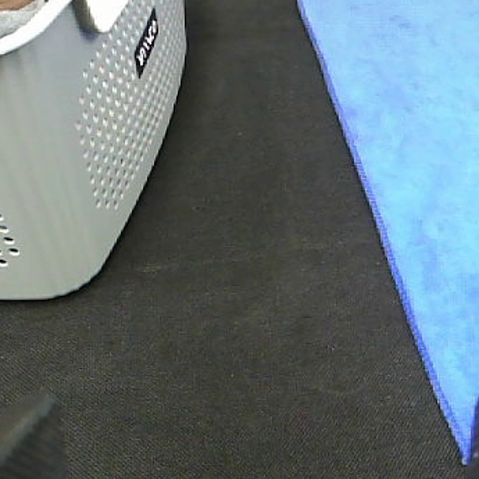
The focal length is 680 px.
In the pointing direction, the distance still to close between the jaws and the grey perforated basket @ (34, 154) is 10.0 in.
To reach the grey perforated basket, the hand has to go left.
